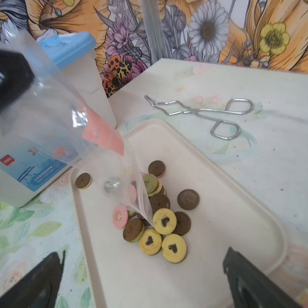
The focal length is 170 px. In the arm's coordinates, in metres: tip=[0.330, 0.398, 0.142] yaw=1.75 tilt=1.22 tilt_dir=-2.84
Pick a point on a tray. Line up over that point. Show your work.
Tray: at (236, 213)
Spot straight below the gripper: (182, 294)
Gap right in the picture ≈ 0.077 m
Gap up in the picture ≈ 0.074 m
Picture right, in the arm's axes = (cos(yaw), sin(yaw)) = (cos(1.75), sin(1.75)) = (-0.178, 0.984)
Picture up, in the arm's axes = (-sin(yaw), cos(yaw)) = (-0.984, -0.178)
Move = gap right × picture right + gap up × picture up = 0.077 × (-0.178, 0.984) + 0.074 × (-0.984, -0.178) = (-0.087, 0.063) m
Target = tip + move = (0.330, 0.398) + (-0.087, 0.063) = (0.243, 0.461) m
Length of the move = √((-0.087)² + 0.063²) = 0.107 m
Lined up to begin with (within 0.02 m)? 0.107 ≥ 0.02, so no
